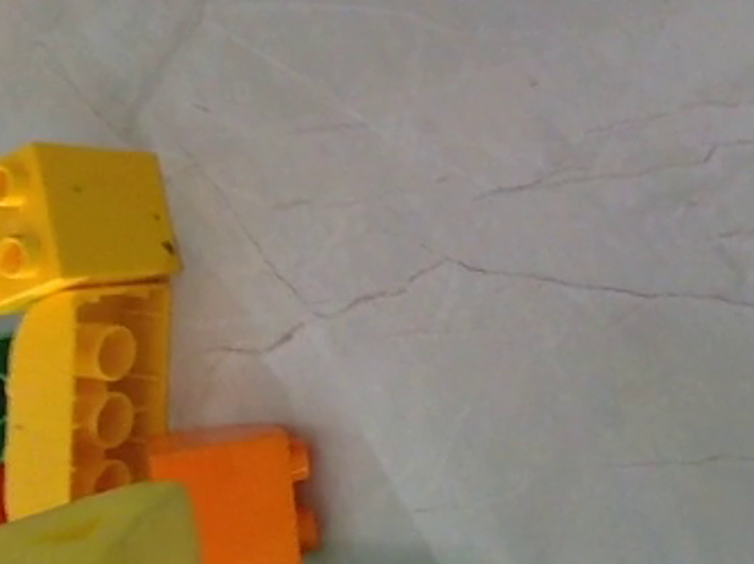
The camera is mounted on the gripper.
If the yellow brick at (x=50, y=220) were slid right in the camera's view with the gripper held still, would the two get closer?
Options: no | yes
Answer: yes
Would it be wrong to deny that the yellow brick at (x=50, y=220) is to the right of the orange lego at (x=241, y=472), from the camera's perspective?
Options: no | yes
Answer: no
If you counted objects on each side of the photo's vertical midline, which side's count, left or right, would include the orange lego at (x=241, y=472)?
Options: right | left
Answer: left
